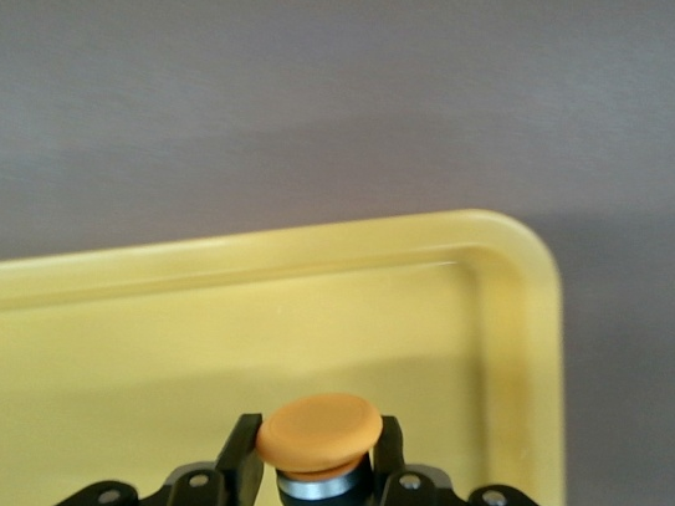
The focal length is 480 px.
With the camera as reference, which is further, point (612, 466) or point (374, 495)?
point (612, 466)

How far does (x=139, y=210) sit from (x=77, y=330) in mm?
60

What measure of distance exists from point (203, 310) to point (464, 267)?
117 mm

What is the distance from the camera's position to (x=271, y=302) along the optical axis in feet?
0.701

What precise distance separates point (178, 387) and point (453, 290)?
132 mm

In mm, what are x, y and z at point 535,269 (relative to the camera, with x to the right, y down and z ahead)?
(77, 6, 185)

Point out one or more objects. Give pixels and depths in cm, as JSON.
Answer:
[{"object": "tray floor", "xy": [138, 357], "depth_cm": 21.5}, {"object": "orange-yellow cap", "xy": [320, 428], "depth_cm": 13.8}]

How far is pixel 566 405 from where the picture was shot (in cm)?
22.4

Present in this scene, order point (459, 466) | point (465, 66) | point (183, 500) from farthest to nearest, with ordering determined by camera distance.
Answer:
point (459, 466), point (465, 66), point (183, 500)

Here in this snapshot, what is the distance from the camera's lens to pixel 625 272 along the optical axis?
21.6 centimetres

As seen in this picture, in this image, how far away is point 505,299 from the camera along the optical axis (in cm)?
20.0

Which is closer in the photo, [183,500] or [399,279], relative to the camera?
[183,500]

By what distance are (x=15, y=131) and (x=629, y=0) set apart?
26.0 centimetres

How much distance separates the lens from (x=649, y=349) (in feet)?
0.727

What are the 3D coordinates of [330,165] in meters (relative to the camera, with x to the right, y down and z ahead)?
(-0.003, -0.037, 0.207)

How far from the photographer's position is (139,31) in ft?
0.647

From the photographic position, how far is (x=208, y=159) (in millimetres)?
205

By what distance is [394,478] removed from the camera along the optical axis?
0.378 ft
